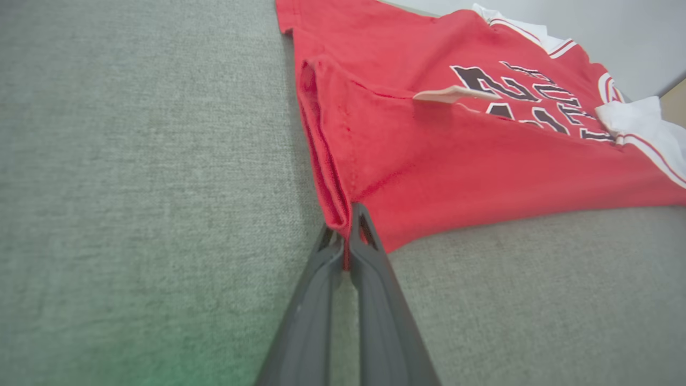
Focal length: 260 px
Query: Estimate, in the real 3D scene, the distance from the spot at (173, 19) to the spot at (142, 334). Answer in cm. Round it.
Result: The segment joining the spot at (173, 19) and the spot at (142, 334) has a length of 18 cm.
Query: How long would a straight line from the spot at (475, 196) to the spot at (71, 284) be (cm)? Round it.
Result: Measured point to point, the spot at (475, 196) and the spot at (71, 284) are 18 cm apart.
Query: Give the depth of the spot at (446, 52) relative to the camera. Answer in cm. Round it.
Result: The spot at (446, 52) sits 23 cm from the camera.
Query: Camera distance of the spot at (519, 255) (cm)? Round it.
Result: The spot at (519, 255) sits 14 cm from the camera.
Query: how far away is the spot at (301, 215) from the camera in this shot
Answer in cm. Round it.
Result: The picture puts the spot at (301, 215) at a depth of 11 cm.
Query: Roughly how far is the spot at (519, 255) from the spot at (301, 215) in the actual scene (cm)? Round it.
Result: Between the spot at (519, 255) and the spot at (301, 215), the distance is 12 cm.
